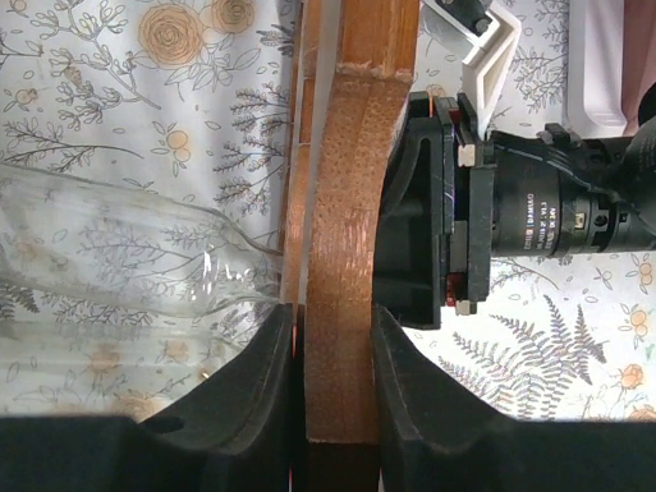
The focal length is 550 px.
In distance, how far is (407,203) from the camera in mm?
247

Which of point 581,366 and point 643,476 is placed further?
point 581,366

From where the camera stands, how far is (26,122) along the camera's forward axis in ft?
1.114

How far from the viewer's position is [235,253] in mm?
358

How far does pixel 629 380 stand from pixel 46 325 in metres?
0.408

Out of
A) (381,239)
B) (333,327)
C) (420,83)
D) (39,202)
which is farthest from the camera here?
(420,83)

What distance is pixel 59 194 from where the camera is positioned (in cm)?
34.4

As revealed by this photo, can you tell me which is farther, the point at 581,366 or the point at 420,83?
the point at 581,366

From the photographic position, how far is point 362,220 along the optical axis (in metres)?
0.117

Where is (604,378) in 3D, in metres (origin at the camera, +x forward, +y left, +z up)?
(0.398, -0.205, -0.098)

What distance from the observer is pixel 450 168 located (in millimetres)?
230

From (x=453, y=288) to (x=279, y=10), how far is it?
0.215 meters

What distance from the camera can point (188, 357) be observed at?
0.358m

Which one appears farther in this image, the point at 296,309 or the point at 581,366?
the point at 581,366

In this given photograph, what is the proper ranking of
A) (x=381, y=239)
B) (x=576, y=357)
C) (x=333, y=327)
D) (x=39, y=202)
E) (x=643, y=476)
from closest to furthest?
(x=643, y=476), (x=333, y=327), (x=381, y=239), (x=39, y=202), (x=576, y=357)

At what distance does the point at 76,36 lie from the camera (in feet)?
1.115

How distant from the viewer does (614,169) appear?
242 mm

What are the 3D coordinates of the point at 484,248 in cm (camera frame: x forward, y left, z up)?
(24.7, -7.1, -0.1)

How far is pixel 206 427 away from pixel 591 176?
0.740 feet

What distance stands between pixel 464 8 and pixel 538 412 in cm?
29.5

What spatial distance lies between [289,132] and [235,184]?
49 mm

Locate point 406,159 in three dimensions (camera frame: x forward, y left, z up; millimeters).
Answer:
(234, -33, 37)

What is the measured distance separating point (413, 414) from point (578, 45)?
1.206 ft
